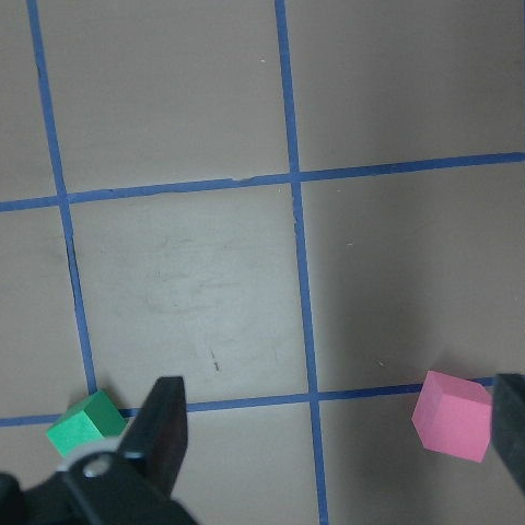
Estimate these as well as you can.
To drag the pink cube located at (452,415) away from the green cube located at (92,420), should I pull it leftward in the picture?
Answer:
no
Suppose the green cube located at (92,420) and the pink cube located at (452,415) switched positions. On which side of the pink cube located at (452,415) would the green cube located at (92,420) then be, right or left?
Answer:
right
